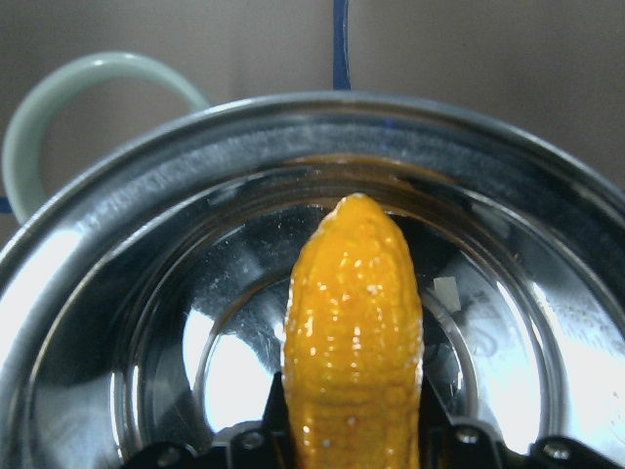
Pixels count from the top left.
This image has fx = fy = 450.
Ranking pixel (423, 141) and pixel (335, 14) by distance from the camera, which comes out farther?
pixel (335, 14)
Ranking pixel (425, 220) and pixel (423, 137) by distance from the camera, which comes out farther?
pixel (425, 220)
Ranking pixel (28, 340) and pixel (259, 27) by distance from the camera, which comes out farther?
pixel (259, 27)
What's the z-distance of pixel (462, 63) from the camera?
approx. 24.6 cm
